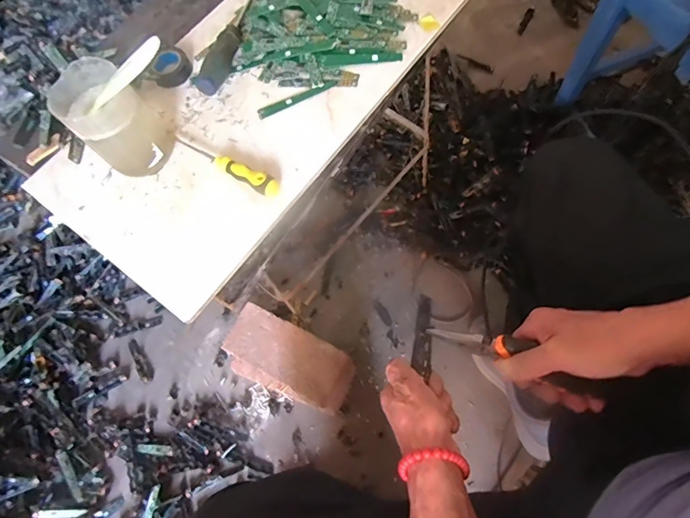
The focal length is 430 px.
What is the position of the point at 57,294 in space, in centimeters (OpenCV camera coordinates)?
(-59.9, 7.5, 93.3)

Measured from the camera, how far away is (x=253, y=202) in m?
0.475

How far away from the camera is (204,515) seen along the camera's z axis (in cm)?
33.8

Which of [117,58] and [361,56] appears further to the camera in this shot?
[117,58]

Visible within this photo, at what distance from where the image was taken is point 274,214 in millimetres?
466

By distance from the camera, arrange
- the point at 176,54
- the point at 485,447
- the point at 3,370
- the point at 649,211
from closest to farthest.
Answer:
the point at 649,211 < the point at 176,54 < the point at 485,447 < the point at 3,370

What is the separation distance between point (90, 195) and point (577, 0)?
1.143m

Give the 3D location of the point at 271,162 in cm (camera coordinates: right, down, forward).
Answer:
(-8.1, -10.7, 48.5)

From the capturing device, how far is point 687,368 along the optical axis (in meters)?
0.312

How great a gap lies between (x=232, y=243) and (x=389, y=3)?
373mm

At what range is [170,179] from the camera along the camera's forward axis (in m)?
0.502

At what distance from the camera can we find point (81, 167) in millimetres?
521

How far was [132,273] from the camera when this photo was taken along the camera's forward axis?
451mm

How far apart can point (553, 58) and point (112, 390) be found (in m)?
1.199

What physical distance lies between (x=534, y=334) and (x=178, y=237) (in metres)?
0.368

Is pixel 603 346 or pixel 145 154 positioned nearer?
pixel 603 346

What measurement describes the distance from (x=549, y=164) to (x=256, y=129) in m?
0.334

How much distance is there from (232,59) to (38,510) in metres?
0.808

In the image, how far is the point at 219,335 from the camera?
895mm

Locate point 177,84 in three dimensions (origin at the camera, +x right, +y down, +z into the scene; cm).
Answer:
(-21.3, -22.2, 56.4)

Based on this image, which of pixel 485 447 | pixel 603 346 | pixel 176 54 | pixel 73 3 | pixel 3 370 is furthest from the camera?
pixel 73 3

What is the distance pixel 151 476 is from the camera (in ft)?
2.562

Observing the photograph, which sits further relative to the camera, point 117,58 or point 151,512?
point 151,512
